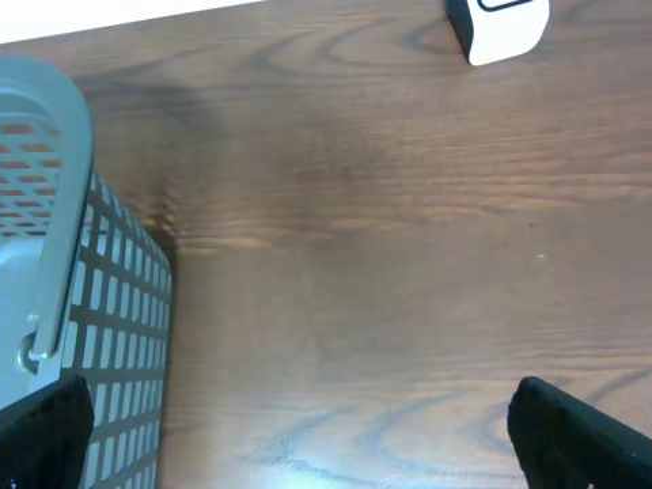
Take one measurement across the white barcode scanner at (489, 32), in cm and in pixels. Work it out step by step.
Physical size ≈ 9.6 cm
Endpoints: (457, 32), (542, 32)
Apparent size = 542 − 457 = 85 px
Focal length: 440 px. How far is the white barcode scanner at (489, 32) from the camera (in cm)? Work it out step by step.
Depth = focal length × physical size / apparent size = 440 × 9.6 / 85 = 49.7 cm
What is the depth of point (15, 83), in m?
0.259
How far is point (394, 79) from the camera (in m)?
0.551
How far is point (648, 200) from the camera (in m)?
0.480
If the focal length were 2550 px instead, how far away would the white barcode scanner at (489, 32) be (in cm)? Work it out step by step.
Depth = focal length × physical size / apparent size = 2550 × 9.6 / 85 = 288.0 cm
